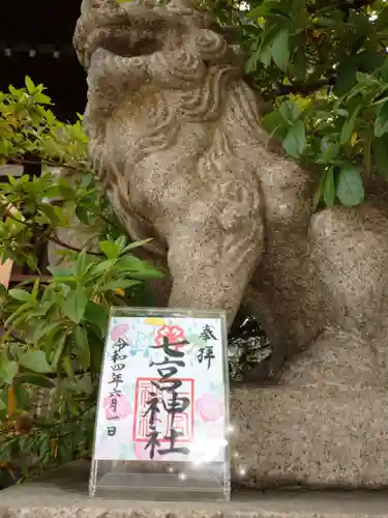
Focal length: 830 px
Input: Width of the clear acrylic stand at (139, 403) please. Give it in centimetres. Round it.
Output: 12 cm
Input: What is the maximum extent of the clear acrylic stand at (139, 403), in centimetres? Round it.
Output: 17 cm
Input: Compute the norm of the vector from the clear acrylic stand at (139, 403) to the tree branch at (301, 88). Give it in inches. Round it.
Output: 29 in
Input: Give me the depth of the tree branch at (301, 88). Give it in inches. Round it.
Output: 52 in
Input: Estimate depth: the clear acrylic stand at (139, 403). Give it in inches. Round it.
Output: 30 in
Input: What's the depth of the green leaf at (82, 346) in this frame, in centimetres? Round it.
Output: 82 cm
